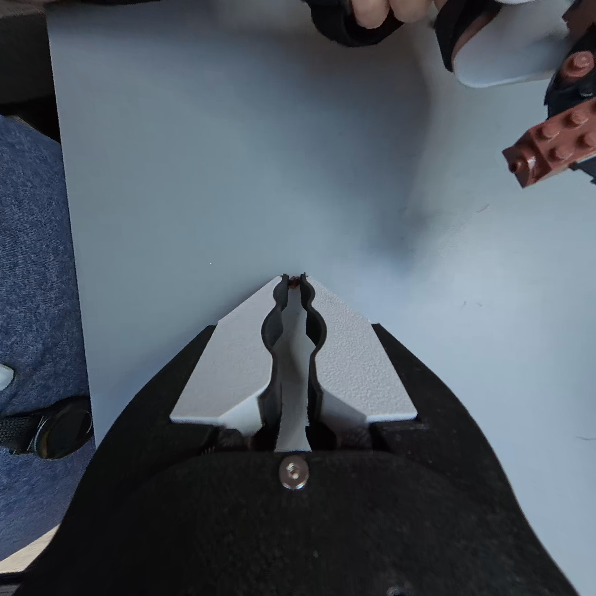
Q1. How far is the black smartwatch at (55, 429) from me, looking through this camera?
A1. 0.14 meters

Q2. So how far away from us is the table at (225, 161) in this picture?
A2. 0.16 meters

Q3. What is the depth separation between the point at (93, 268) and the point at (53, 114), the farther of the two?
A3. 0.12 meters

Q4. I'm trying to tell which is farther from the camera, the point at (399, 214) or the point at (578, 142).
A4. the point at (399, 214)

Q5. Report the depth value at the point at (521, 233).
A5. 0.16 meters

